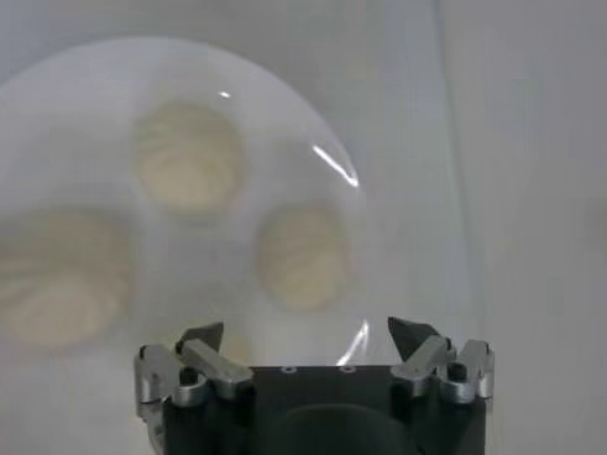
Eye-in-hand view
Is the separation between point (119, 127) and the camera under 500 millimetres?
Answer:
yes
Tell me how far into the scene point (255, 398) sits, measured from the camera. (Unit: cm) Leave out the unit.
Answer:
14.6
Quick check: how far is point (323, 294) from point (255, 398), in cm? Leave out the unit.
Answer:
20.4
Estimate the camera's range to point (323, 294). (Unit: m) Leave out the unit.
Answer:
0.348
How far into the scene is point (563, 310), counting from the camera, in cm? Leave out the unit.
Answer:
39.1
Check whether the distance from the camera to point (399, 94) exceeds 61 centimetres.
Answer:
no
